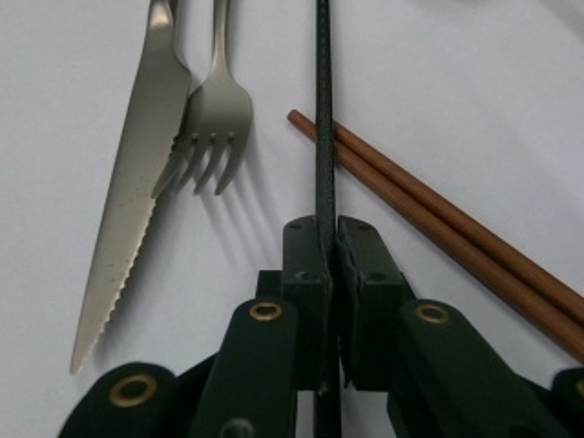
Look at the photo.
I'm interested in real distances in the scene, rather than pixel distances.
The Euclidean distance from point x=126, y=150 to point x=402, y=263 measures 9 cm.
The Euclidean distance from point x=396, y=135 to point x=460, y=86 measures 3 cm.
The Euclidean distance from point x=260, y=249 to point x=260, y=44 measures 8 cm.
